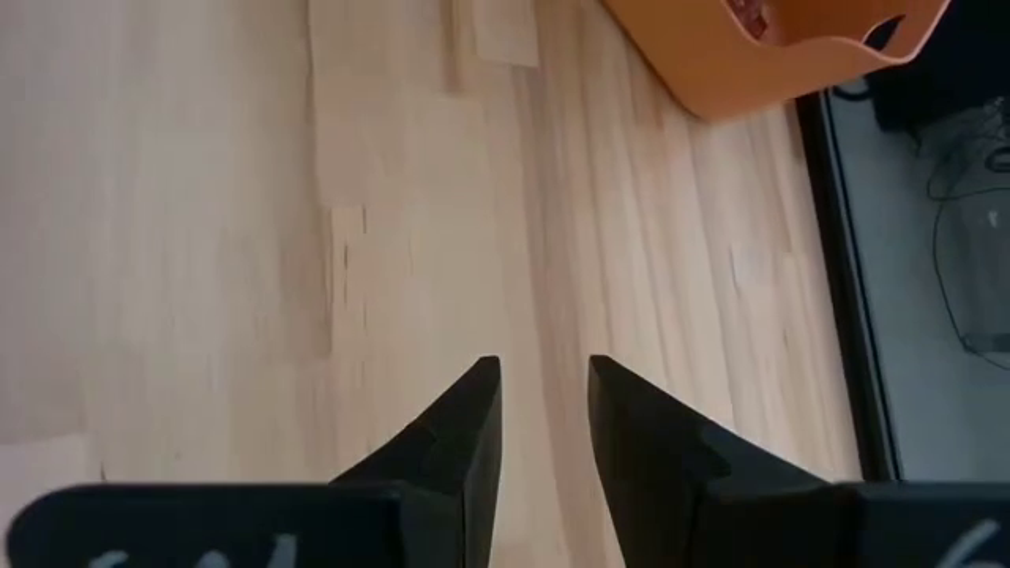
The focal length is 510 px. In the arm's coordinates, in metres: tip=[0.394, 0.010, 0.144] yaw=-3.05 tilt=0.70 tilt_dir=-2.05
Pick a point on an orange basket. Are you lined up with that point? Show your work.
Orange basket: pixel (731, 73)
Going straight down, the gripper lands at: (388, 385)
Error right in the picture ≈ 0.189 m
Error up in the picture ≈ 0.190 m
Picture right, in the arm's axes = (cos(yaw), sin(yaw)) = (cos(-3.05), sin(-3.05)) = (-0.996, -0.091)
Picture up, in the arm's axes = (-sin(yaw), cos(yaw)) = (0.091, -0.996)
Move = error right × picture right + error up × picture up = 0.189 × (-0.996, -0.091) + 0.190 × (0.091, -0.996) = (-0.171, -0.206) m
New position = tip + move = (0.394, 0.010) + (-0.171, -0.206) = (0.223, -0.196) m
Length of the move = √((-0.171)² + (-0.206)²) = 0.268 m
Lined up (within 0.02 m)? 0.268 ≥ 0.02, so no
